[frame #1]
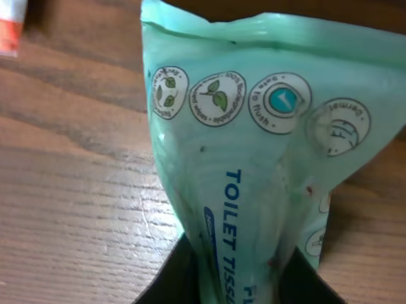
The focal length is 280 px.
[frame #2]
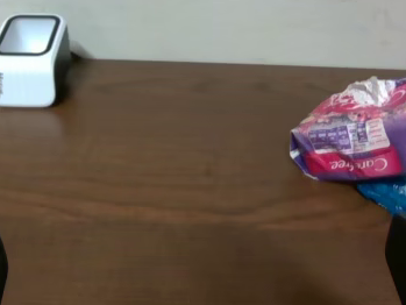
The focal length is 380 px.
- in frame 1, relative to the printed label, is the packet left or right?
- Right.
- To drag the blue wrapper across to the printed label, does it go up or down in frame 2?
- Up.
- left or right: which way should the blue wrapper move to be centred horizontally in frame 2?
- Left.
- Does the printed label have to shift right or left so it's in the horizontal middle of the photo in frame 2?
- Left.
